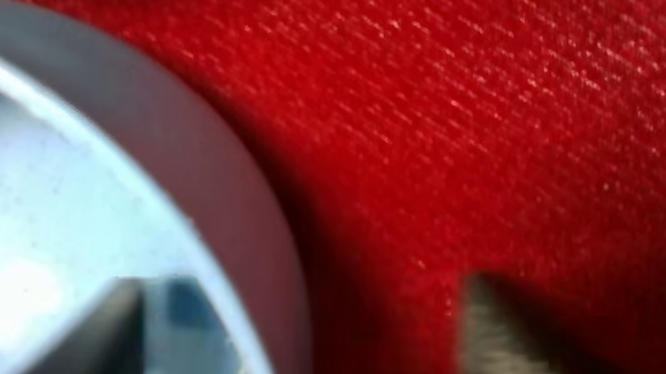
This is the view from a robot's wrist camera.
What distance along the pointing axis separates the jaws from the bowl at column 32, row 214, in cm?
I'd say 1.7 cm.
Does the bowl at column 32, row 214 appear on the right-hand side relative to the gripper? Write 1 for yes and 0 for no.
0
